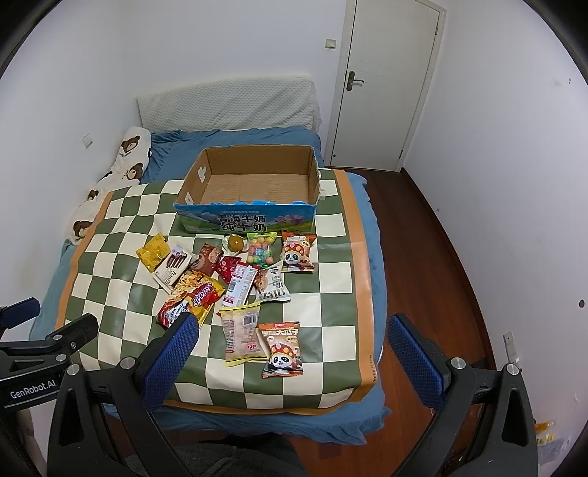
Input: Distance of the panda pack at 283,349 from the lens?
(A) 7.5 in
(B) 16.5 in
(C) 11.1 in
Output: (B) 16.5 in
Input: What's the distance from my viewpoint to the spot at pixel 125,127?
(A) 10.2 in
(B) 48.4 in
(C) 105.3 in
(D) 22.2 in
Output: (B) 48.4 in
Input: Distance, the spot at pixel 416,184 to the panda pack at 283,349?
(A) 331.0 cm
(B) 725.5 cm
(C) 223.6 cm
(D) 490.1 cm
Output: (C) 223.6 cm
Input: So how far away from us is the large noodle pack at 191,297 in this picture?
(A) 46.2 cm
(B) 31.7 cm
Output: (A) 46.2 cm
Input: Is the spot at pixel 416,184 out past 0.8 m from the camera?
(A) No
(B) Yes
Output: (B) Yes
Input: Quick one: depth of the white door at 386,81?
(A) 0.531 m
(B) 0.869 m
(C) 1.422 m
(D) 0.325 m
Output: (C) 1.422 m
